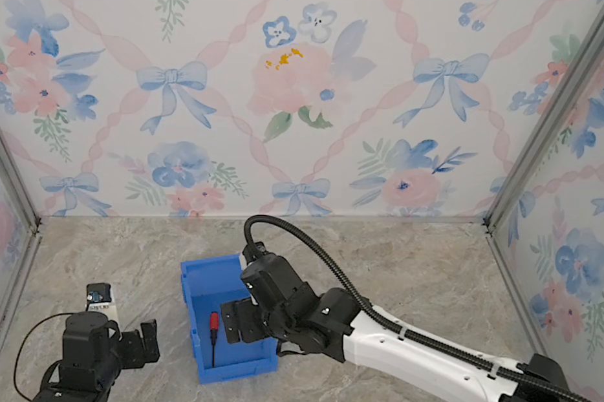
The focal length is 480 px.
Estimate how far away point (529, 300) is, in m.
1.125
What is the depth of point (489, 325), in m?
1.029
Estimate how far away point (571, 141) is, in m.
0.989
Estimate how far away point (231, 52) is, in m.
0.937
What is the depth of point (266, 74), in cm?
96.6
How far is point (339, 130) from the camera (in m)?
1.064
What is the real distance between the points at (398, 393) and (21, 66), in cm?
97.7
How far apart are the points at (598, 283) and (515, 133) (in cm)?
36.6
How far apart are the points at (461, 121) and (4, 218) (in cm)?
106.4
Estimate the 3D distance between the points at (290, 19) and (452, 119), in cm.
41.9
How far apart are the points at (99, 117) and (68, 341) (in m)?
0.598
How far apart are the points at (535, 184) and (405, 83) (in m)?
0.404
